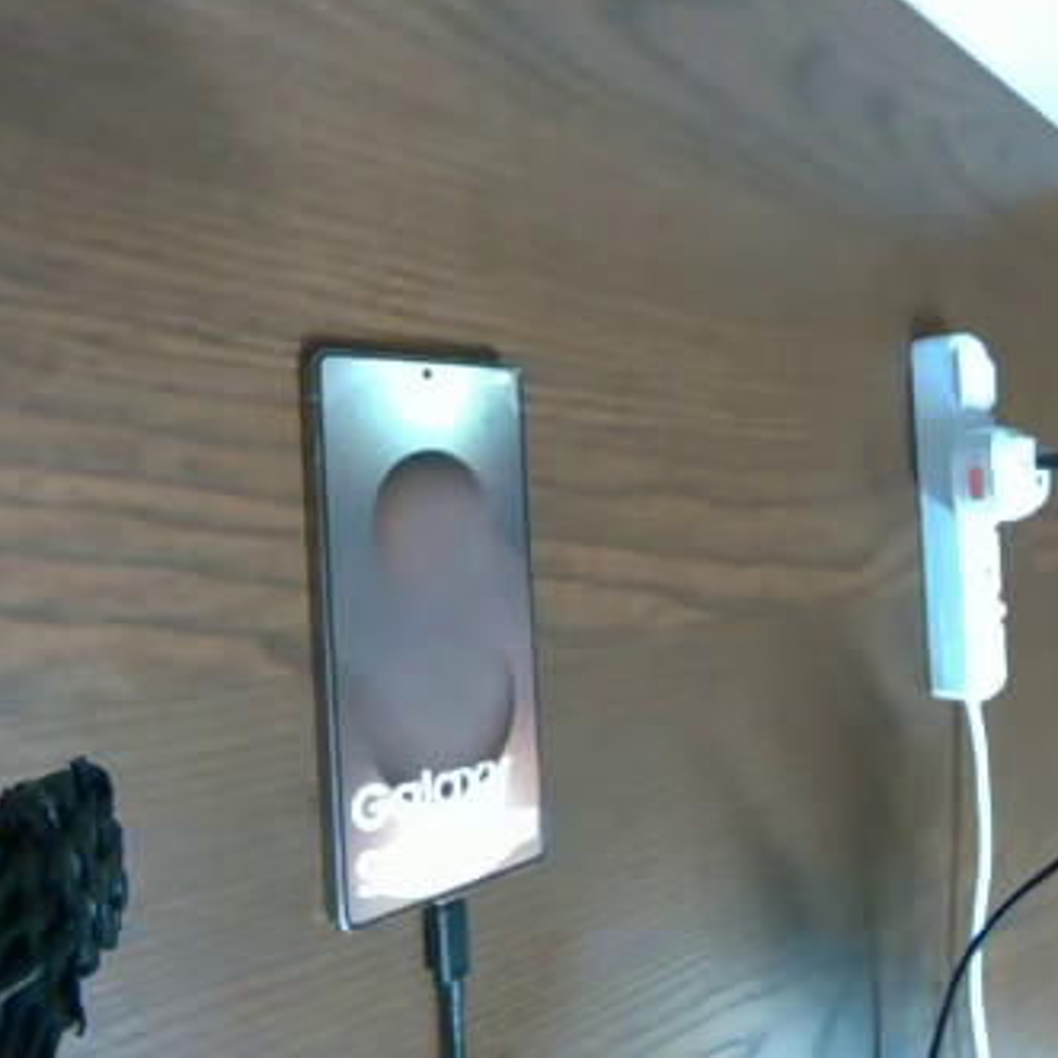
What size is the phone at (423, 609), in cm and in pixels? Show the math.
Physical span ≈ 16.0 cm
Opposite edges: (413, 355), (435, 895)
Apparent span = √((435 − 413)² + (895 − 355)²) = 540 px
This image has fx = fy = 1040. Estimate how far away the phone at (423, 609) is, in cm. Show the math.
Depth = focal length × physical span / apparent span = 1040 × 16.0 / 540 = 30.8 cm
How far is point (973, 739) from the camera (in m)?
0.621
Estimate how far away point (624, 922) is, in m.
0.381
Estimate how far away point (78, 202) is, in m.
0.250
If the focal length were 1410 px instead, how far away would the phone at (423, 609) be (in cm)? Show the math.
Depth = focal length × physical span / apparent span = 1410 × 16.0 / 540 = 41.8 cm
